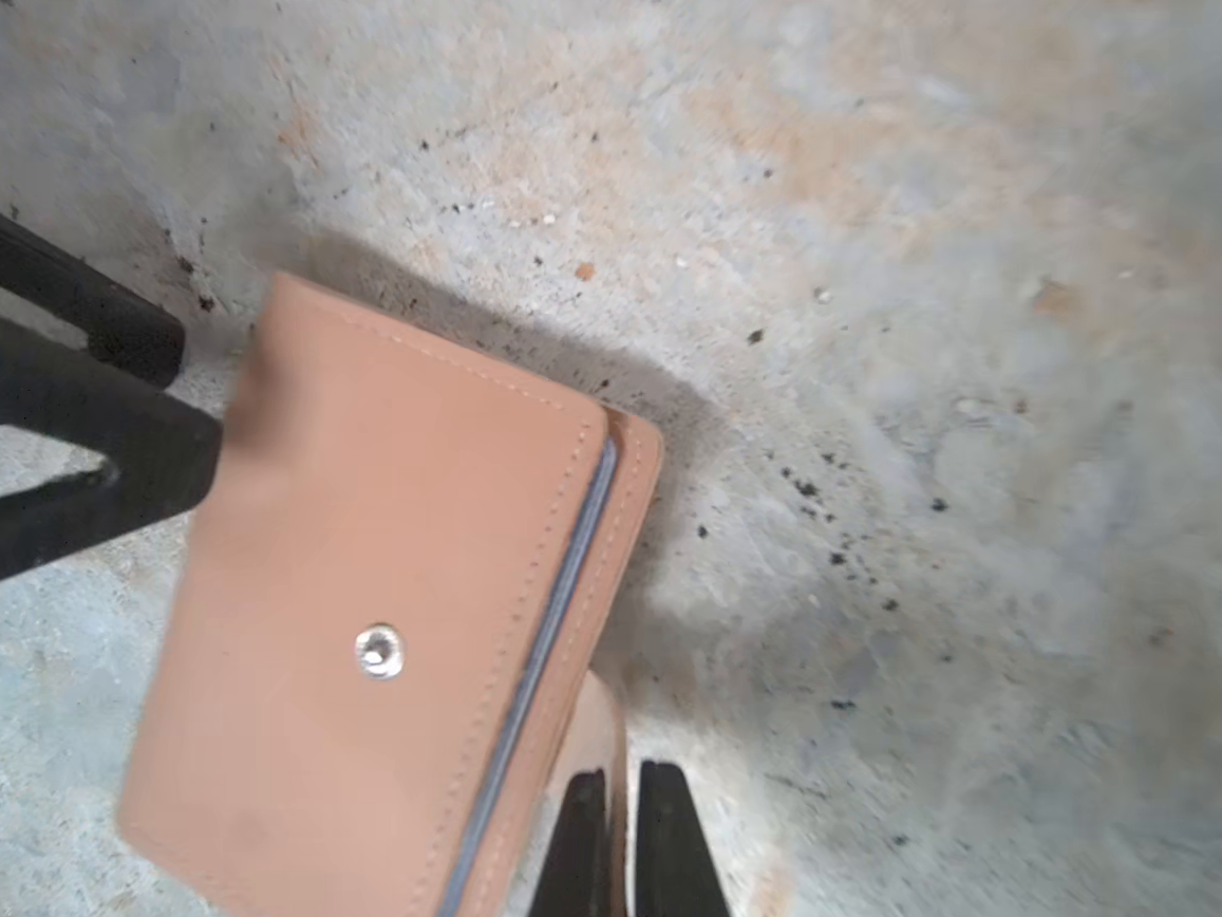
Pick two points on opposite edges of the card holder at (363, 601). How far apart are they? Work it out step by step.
Real size ≈ 8.3 cm
Opposite edges: (177, 589), (605, 730)
Size in the image = sqrt((605 - 177)^2 + (730 - 589)^2) = 451 px
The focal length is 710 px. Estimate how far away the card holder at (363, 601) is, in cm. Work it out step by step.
Distance from the camera = focal length * real size / size in the image = 710 * 8.3 / 451 = 13.1 cm
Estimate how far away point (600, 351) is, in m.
0.144
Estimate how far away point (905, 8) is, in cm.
13.7
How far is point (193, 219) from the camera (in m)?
0.155
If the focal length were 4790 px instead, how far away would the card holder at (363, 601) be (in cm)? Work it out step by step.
Distance from the camera = focal length * real size / size in the image = 4790 * 8.3 / 451 = 88.2 cm
